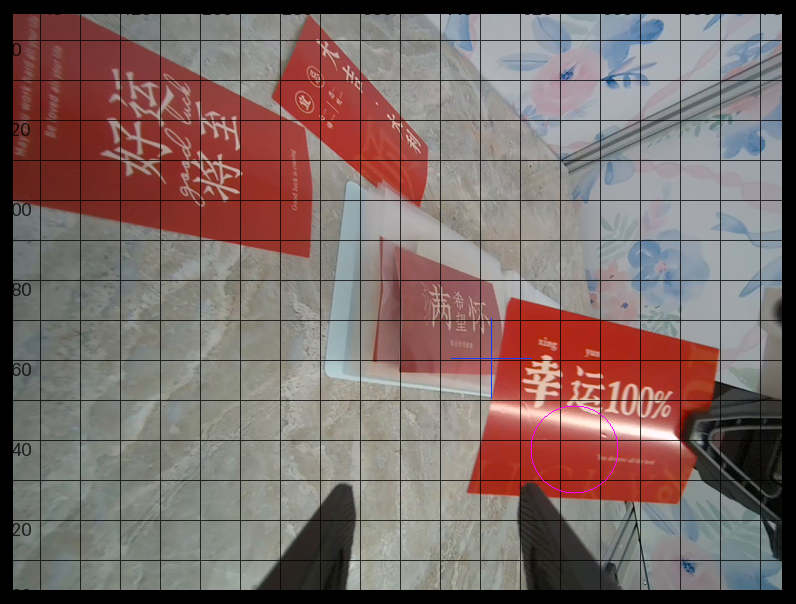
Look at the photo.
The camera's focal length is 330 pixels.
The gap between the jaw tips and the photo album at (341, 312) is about 16.5 cm.
